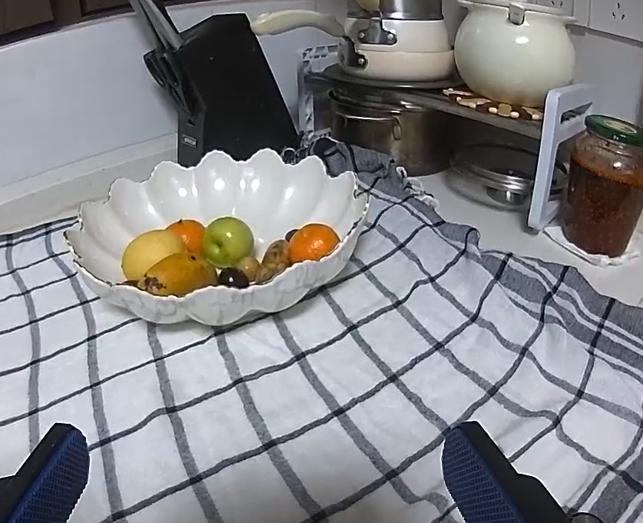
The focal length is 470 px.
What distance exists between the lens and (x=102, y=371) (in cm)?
34.1

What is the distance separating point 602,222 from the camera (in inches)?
18.36

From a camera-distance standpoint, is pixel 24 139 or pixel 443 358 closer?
pixel 443 358

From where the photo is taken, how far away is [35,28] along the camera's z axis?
1.661 ft

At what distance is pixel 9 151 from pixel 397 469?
609 millimetres

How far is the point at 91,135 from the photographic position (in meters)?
0.60

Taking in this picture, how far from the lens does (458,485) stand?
0.321ft

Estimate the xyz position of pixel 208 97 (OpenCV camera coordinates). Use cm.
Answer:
(-13.7, -20.8, 56.0)

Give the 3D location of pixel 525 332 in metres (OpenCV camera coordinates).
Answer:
(0.174, 0.057, 0.374)

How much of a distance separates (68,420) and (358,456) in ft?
0.69

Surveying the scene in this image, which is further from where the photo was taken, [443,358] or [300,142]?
[300,142]

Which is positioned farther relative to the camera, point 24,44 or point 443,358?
point 24,44

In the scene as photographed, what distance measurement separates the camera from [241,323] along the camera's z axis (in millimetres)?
394

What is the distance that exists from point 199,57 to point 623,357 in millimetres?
555

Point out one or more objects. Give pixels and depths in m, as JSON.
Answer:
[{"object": "white scalloped bowl", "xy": [220, 195], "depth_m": 0.544}]

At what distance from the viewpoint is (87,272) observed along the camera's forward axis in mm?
344

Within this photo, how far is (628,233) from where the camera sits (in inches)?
18.34

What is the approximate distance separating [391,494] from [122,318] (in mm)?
277
